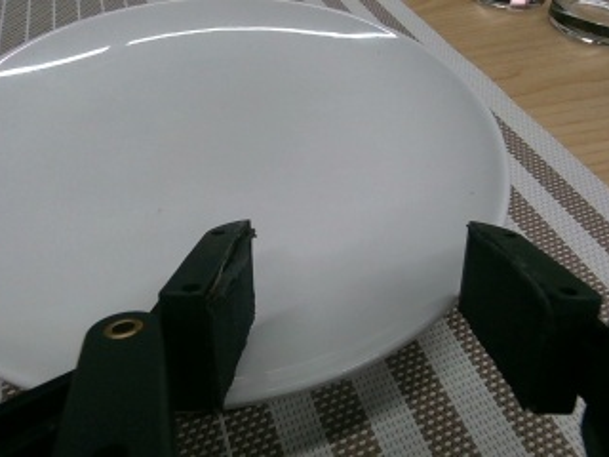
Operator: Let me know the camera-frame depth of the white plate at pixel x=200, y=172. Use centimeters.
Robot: 15.3 cm.
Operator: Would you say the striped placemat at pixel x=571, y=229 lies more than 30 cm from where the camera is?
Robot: No.
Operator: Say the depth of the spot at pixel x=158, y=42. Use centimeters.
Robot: 19.8 cm.
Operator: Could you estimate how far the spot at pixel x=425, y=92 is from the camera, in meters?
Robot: 0.176 m.
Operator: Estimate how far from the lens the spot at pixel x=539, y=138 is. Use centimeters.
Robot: 17.7 cm.
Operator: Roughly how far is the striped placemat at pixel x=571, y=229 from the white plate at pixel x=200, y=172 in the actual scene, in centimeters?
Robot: 13.6 cm.
